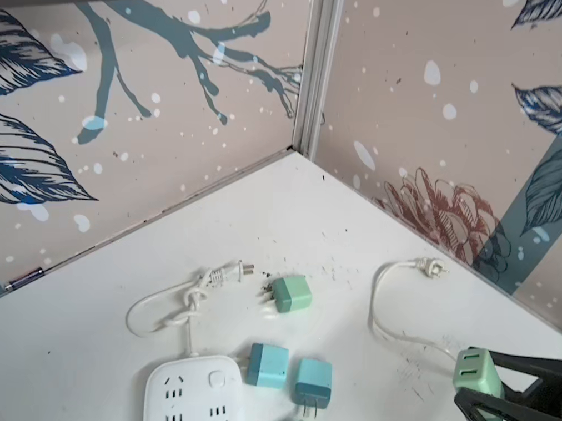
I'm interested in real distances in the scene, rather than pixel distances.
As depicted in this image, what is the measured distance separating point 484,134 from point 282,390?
0.46m

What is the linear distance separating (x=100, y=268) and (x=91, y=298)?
4.7 cm

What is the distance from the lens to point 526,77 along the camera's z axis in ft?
1.60

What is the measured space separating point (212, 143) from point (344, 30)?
29.8 centimetres

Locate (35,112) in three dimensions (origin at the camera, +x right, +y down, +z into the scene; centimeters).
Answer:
(-27.0, -9.8, 46.7)

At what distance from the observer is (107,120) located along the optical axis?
0.53 metres

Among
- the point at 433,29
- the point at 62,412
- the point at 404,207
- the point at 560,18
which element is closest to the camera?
the point at 62,412

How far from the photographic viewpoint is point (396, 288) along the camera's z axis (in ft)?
1.84

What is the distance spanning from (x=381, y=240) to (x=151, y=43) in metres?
0.43

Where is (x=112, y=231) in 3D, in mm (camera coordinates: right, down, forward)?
(-252, 33, 605)

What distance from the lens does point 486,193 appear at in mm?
593

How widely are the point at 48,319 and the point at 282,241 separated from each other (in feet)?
1.05

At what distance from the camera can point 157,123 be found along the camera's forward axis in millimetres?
584

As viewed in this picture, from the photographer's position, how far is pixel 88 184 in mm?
549

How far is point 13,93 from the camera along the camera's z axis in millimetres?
443

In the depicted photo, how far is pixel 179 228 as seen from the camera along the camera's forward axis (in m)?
0.61

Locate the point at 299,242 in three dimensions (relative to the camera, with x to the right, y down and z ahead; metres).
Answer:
(0.033, 0.050, 0.611)

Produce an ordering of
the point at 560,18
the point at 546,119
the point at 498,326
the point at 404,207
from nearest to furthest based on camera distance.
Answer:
the point at 560,18 < the point at 546,119 < the point at 498,326 < the point at 404,207

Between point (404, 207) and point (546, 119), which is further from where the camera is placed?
point (404, 207)

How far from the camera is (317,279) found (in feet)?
1.83

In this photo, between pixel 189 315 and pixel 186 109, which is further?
pixel 186 109

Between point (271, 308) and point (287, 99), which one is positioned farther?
point (287, 99)

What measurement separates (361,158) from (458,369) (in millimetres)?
532
